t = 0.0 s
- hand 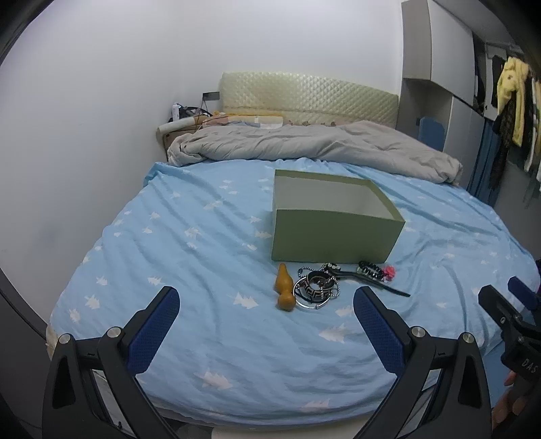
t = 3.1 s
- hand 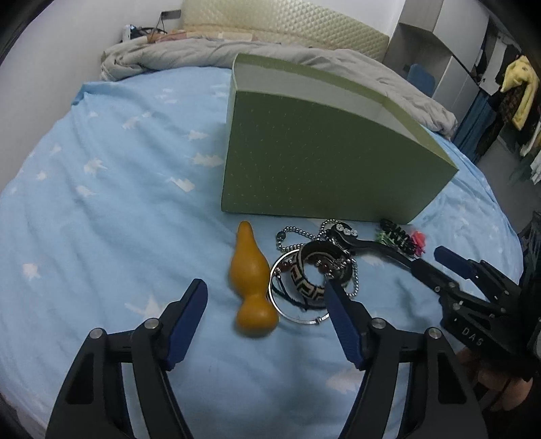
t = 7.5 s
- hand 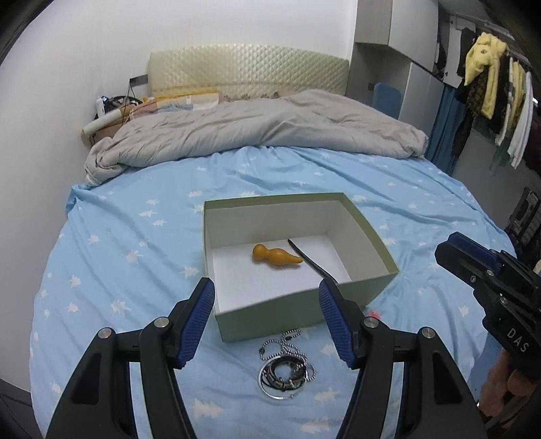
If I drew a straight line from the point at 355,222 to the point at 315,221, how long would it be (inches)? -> 3.2
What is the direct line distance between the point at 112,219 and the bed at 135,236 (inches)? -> 4.4
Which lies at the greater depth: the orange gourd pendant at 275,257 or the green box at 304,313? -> orange gourd pendant
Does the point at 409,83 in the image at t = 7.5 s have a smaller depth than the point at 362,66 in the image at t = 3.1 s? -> no
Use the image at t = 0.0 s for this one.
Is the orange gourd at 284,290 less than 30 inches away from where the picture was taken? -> yes
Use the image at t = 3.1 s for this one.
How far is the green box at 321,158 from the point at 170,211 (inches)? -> 5.3
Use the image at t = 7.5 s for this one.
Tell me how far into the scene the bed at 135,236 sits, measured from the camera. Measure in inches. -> 14.9
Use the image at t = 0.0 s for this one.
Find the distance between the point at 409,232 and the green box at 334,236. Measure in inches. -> 11.4
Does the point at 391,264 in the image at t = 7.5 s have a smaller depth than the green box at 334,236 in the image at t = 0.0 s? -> yes
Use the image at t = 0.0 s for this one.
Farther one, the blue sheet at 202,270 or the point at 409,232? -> point at 409,232
